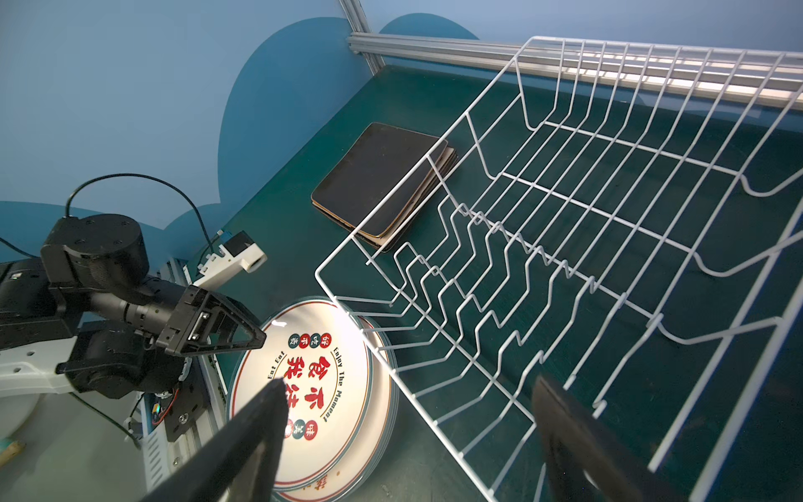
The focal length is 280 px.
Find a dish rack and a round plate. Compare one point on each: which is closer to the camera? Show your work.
Dish rack: pixel (598, 258), depth ≈ 32.4 cm
Round plate: pixel (313, 352), depth ≈ 39.3 cm
Depths: 32.4 < 39.3
Closer: dish rack
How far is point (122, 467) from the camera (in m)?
0.45
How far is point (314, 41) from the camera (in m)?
0.72
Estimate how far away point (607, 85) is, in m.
0.40
